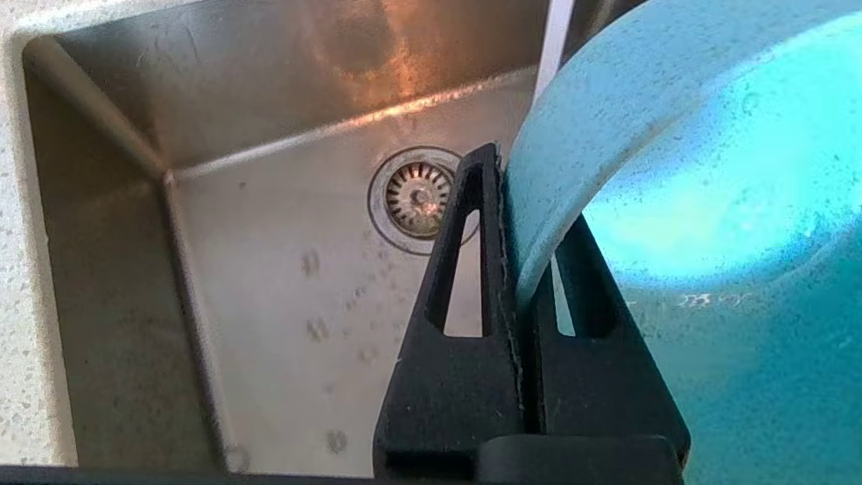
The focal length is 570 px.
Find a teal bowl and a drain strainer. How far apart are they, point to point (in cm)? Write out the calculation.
Teal bowl: at (764, 132), depth ≈ 15.3 cm
Drain strainer: at (409, 186), depth ≈ 59.8 cm
Difference in the image plane ≈ 12.3 cm
Depth difference = 59.8 - 15.3 = 44.5 cm
Straight-line distance = √(difference in the image plane² + depth difference²) = √(12.3² + 44.5²) = 46.2 cm
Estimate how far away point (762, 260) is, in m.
0.17
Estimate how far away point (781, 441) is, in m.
0.15
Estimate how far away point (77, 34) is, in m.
0.40
